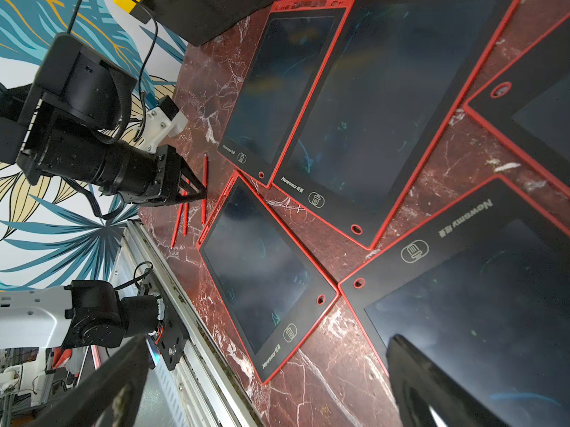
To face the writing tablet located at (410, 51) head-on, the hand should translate 12.6 centimetres right and 11.1 centimetres up.
